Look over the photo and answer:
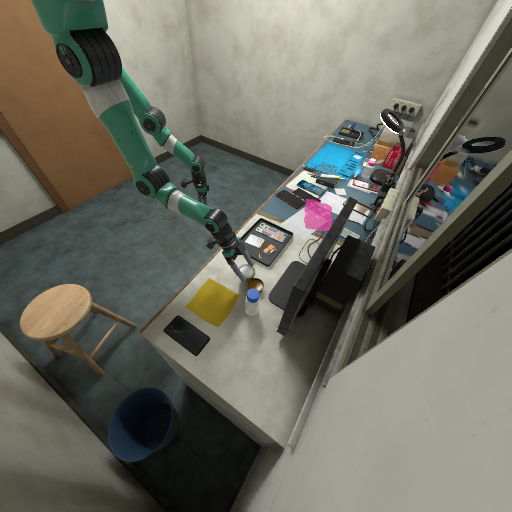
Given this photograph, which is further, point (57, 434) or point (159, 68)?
point (159, 68)

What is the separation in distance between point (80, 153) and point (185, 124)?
132.8 cm

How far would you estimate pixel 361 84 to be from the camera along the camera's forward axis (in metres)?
1.918

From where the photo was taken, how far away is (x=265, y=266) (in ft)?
3.197

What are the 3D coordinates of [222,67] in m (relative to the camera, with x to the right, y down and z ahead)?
(-0.360, -2.028, 2.454)

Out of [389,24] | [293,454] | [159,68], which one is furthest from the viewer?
[159,68]

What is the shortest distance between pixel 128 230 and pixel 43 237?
2.231 ft

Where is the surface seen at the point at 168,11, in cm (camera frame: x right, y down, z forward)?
(-82.8, -231.3, 215.8)

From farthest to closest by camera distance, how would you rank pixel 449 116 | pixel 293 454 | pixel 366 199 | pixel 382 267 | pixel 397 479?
pixel 366 199 → pixel 449 116 → pixel 382 267 → pixel 293 454 → pixel 397 479

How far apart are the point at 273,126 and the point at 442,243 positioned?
260.1 centimetres

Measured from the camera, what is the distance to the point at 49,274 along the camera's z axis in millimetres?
1740

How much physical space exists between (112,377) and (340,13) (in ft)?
9.728

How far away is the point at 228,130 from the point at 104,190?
5.339 ft

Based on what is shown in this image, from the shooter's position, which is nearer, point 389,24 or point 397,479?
point 397,479

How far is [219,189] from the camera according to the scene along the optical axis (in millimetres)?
2577

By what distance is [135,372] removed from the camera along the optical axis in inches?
53.54

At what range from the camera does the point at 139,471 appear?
1.083 metres

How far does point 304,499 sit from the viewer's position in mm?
316

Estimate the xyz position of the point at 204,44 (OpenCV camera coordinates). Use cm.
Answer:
(-54.3, -222.9, 240.4)

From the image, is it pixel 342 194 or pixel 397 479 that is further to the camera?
pixel 342 194

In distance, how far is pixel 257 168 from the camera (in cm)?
291.7

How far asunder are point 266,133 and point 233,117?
0.477 metres

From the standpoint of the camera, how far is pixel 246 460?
1.145 m
